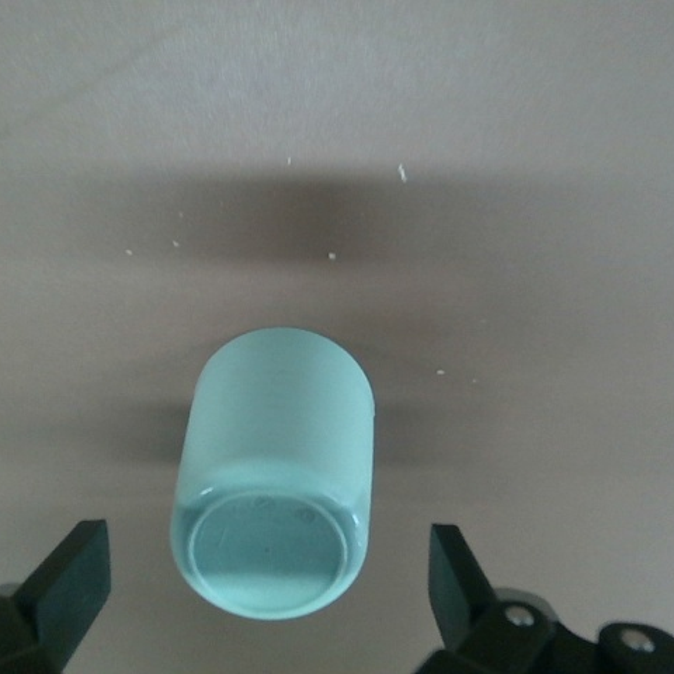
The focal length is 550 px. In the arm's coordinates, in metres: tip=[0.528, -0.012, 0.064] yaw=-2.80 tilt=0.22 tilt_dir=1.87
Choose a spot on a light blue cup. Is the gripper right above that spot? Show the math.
Light blue cup: at (271, 506)
Going straight down, the gripper lands at: (275, 536)
Error right in the image ≈ 0.000 m
Error up in the image ≈ 0.021 m
Image right, in the arm's axes = (cos(yaw), sin(yaw)) = (cos(-2.80), sin(-2.80)) = (-0.942, -0.335)
Image up, in the arm's axes = (-sin(yaw), cos(yaw)) = (0.335, -0.942)
Move = error right × image right + error up × image up = 0.000 × (-0.942, -0.335) + 0.021 × (0.335, -0.942) = (0.007, -0.020) m
Goal = tip + move = (0.528, -0.012) + (0.007, -0.020) = (0.535, -0.032) m
Distance to move = √(0.007² + (-0.020)²) = 0.021 m
Lined up (within 0.02 m)? 0.021 ≥ 0.02, so no
